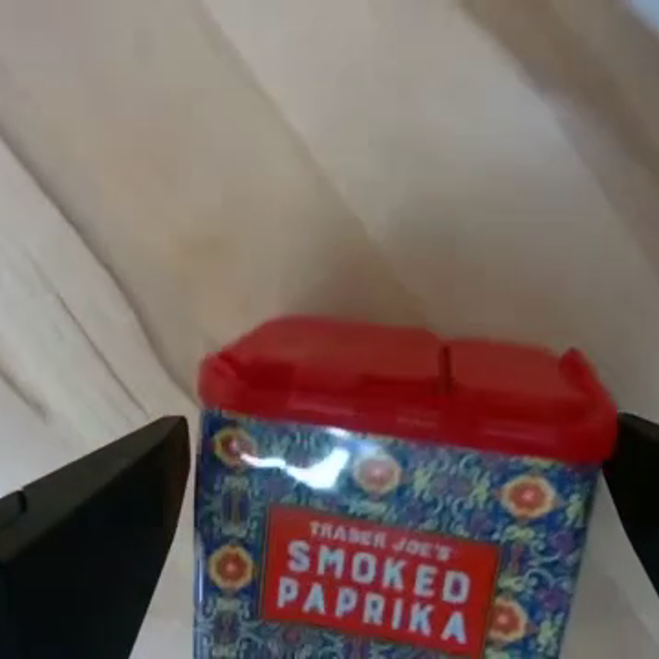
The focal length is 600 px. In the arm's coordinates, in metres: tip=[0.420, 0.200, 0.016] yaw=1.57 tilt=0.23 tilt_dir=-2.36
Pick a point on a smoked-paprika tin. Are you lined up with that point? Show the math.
Smoked-paprika tin: pixel (405, 447)
Where the gripper would land: (398, 438)
Offset right in the image: about 0.002 m
Offset up in the image: about 0.006 m
Image right, in the arm's axes = (cos(yaw), sin(yaw)) = (cos(1.57), sin(1.57)) = (0.001, 1.000)
Image up, in the arm's axes = (-sin(yaw), cos(yaw)) = (-1.000, 0.001)
Move = offset right * image right + offset up * image up = 0.002 * (0.001, 1.000) + 0.006 * (-1.000, 0.001) = (-0.006, 0.002) m
New position = tip + move = (0.420, 0.200) + (-0.006, 0.002) = (0.414, 0.202) m
Length of the move = sqrt((-0.006)^2 + 0.002^2) = 0.006 m
Lined up (within 0.02 m)? 0.006 < 0.02, so yes
